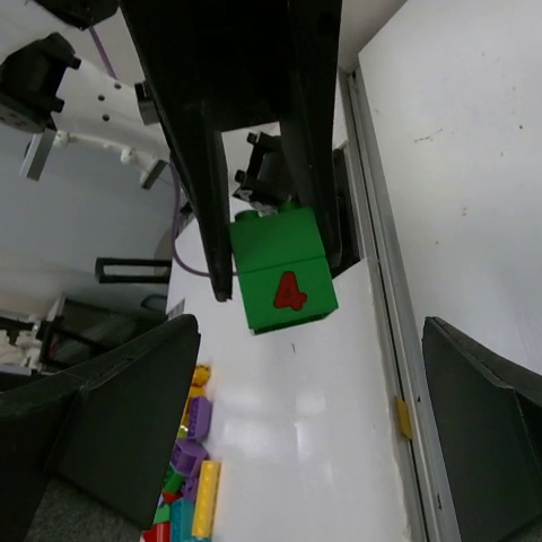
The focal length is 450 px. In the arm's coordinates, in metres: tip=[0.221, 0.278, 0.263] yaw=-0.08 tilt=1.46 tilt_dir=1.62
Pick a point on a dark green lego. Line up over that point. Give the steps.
Dark green lego: at (282, 265)
Where the gripper would land: (308, 324)
Error right in the image ≈ -0.003 m
Error up in the image ≈ 0.019 m
Image right, in the arm's axes = (cos(yaw), sin(yaw)) = (cos(-0.08), sin(-0.08)) = (0.997, -0.080)
Image up, in the arm's axes = (-sin(yaw), cos(yaw)) = (0.080, 0.997)
Move = error right × image right + error up × image up = -0.003 × (0.997, -0.080) + 0.019 × (0.080, 0.997) = (-0.001, 0.019) m
New position = tip + move = (0.221, 0.278) + (-0.001, 0.019) = (0.220, 0.297) m
Distance to move = √((-0.001)² + 0.019²) = 0.019 m
Lined up before moving (within 0.02 m)? 0.019 < 0.02, so yes
